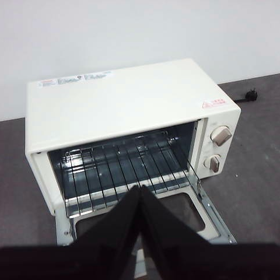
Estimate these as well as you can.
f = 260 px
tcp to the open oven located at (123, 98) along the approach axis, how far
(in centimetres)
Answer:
37.0
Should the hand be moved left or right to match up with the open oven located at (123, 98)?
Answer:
left
